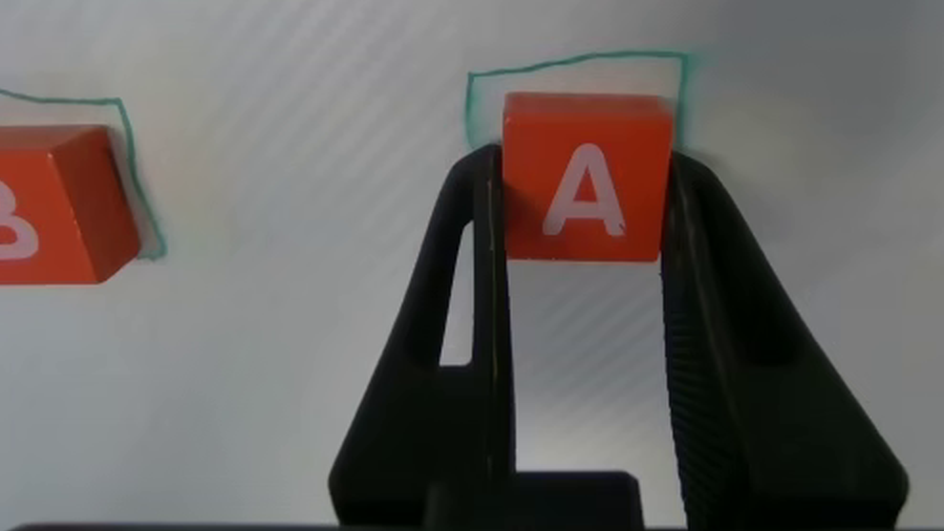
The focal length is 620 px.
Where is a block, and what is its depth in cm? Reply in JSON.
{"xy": [27, 214], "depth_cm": 11.7}
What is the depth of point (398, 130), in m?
0.125
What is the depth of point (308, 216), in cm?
13.3
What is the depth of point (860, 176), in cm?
12.6
